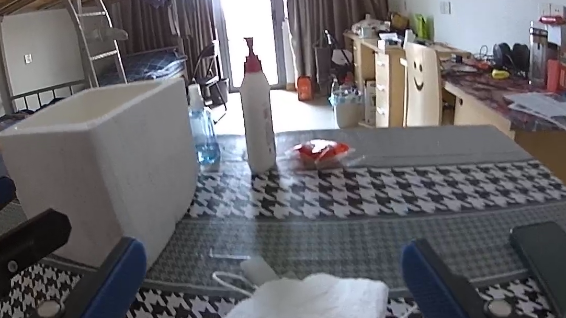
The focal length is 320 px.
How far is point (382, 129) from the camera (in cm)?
58.8
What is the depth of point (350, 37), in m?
3.019
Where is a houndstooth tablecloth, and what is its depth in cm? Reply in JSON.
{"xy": [403, 197], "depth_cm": 37.9}
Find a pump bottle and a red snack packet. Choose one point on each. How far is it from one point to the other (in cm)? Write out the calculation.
Pump bottle: at (257, 120), depth ≈ 44.3 cm
Red snack packet: at (320, 152), depth ≈ 46.7 cm
Offset across the image ≈ 10.2 cm
Depth offset = 46.7 − 44.3 = 2.4 cm
Straight-line distance = √(offset across the image² + depth offset²) = √(10.2² + 2.4²) = 10.5 cm
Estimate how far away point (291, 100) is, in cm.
356.9
